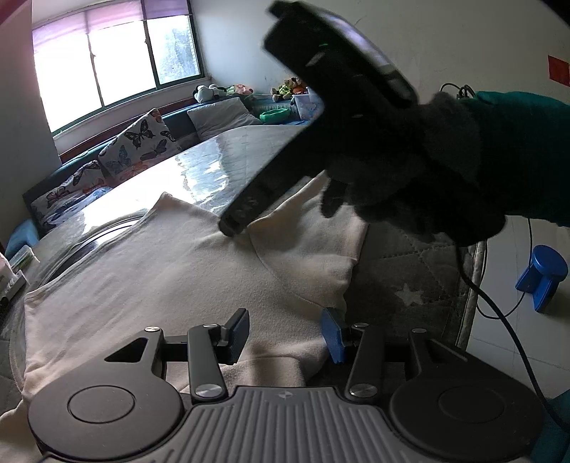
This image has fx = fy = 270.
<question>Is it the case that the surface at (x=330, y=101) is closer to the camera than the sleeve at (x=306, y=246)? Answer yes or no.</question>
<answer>yes</answer>
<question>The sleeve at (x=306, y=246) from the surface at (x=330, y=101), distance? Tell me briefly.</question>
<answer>About 141 mm.</answer>
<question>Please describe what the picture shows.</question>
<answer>A dark handheld device held by a person in a dark green sleeve hovers over a crumpled light-coloured cloth on a grey surface, with dark gripper parts in the foreground and windows behind.</answer>
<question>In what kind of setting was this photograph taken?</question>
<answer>It was taken indoors, in a room with pale walls and windows.</answer>
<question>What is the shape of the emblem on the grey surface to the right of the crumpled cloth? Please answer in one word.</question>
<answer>Star</answer>
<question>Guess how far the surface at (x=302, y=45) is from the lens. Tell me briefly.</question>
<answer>About 95 mm from the camera.</answer>
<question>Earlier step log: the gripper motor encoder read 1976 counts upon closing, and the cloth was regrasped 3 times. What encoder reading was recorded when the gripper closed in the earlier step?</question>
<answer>The encoder reading recorded was 1976 counts.</answer>
